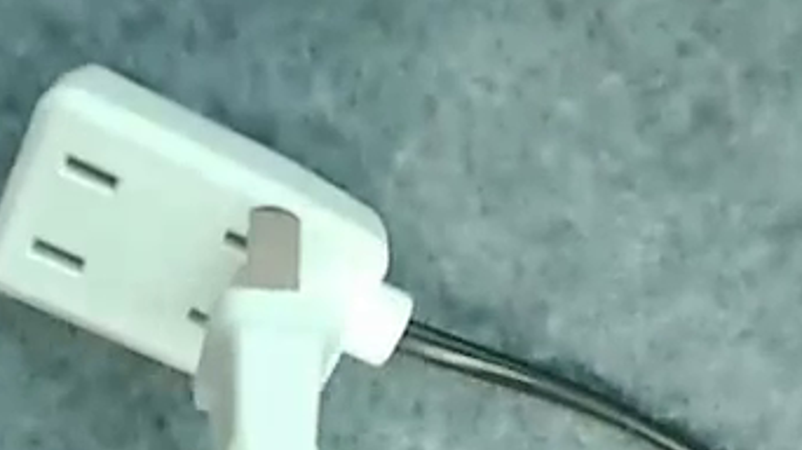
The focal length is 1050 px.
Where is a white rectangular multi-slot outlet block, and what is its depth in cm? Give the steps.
Pixel: (120, 223)
Edges: (157, 359), (252, 144)
Size in the image = sqrt((252 - 157)**2 + (359 - 144)**2) = 235 px
True size ~ 3.1 cm
Depth = focal length * true size / size in the image = 1050 * 3.1 / 235 = 13.9 cm
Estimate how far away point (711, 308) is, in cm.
15.7
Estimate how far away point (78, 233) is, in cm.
13.6
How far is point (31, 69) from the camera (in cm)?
14.5
